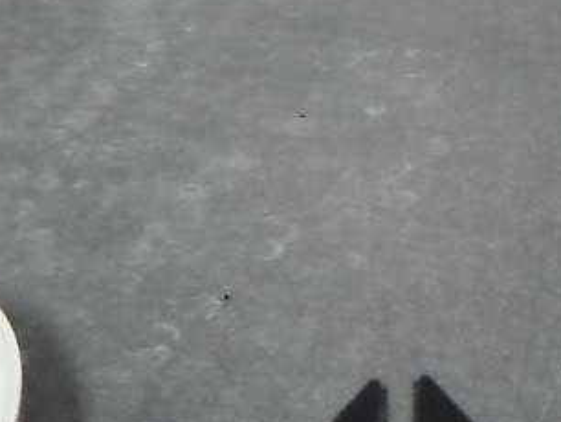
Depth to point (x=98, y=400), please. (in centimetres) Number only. 29.6
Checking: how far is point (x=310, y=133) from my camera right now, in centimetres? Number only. 45.0
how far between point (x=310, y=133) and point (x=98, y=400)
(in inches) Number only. 8.0
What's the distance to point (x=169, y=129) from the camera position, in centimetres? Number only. 46.2
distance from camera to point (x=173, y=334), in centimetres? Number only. 32.1
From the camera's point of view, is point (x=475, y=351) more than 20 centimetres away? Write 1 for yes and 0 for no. 1
